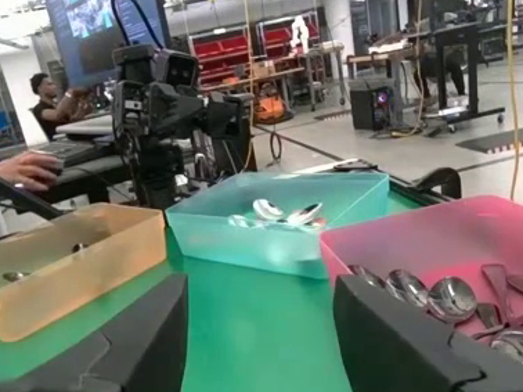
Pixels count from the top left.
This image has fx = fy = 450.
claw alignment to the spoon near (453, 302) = right by 18.5 cm, down by 14.1 cm
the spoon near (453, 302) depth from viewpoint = 37.0 cm
